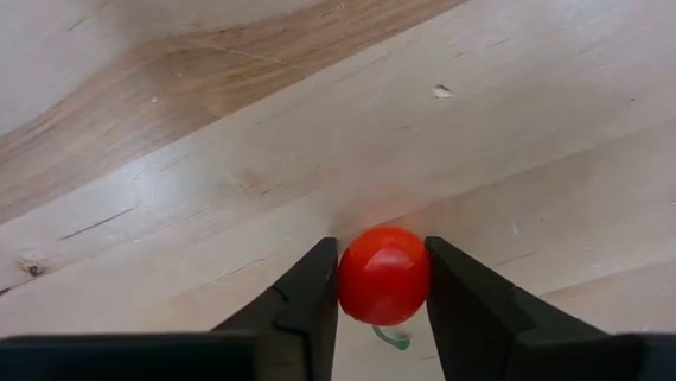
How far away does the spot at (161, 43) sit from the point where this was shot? 3.3 in
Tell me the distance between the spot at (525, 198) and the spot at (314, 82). 2.4 in
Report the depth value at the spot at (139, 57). 3.4 in
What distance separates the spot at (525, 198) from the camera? 3.8 in
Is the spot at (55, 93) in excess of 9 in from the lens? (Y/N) N
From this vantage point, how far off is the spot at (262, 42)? 3.2 in
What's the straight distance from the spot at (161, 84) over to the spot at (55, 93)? 1.0 in
